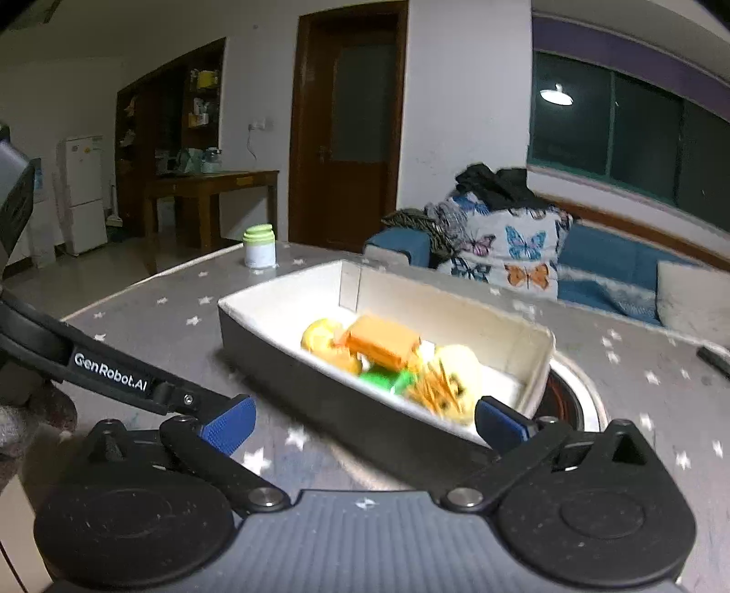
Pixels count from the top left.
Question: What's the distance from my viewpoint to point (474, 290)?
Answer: The estimated depth of point (474, 290) from the camera is 0.56m.

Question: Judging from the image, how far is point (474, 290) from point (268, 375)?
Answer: Measured in 3D, the distance from point (474, 290) to point (268, 375) is 0.40m.

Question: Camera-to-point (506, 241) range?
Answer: In this image, the depth of point (506, 241) is roughly 1.46m.

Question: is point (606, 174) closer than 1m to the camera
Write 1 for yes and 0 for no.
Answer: 0

